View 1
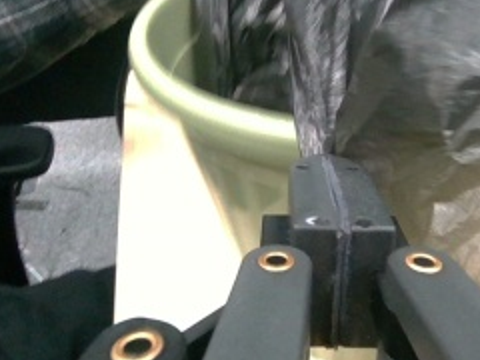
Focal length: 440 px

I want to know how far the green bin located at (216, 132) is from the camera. 14.9 centimeters
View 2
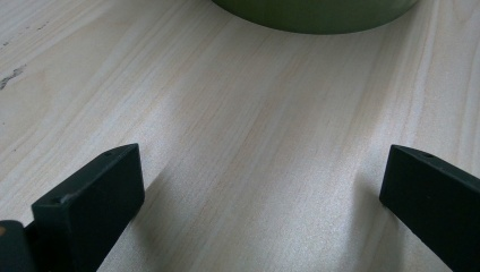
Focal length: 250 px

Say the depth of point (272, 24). 13.7 centimeters
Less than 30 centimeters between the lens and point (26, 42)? yes
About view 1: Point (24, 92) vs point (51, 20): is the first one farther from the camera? yes
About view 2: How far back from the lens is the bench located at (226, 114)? 11.3 centimeters
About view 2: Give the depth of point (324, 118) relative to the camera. 11.2 centimeters
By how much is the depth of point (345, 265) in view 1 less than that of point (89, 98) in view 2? 3.7 centimeters
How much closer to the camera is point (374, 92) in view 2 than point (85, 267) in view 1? 111.4 centimeters
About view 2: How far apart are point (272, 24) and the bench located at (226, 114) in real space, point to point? 6.2 centimeters
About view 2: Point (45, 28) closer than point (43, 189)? no
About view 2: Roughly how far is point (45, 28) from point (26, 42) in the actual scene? 1.3 centimeters
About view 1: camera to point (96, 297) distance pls 46.1 centimeters
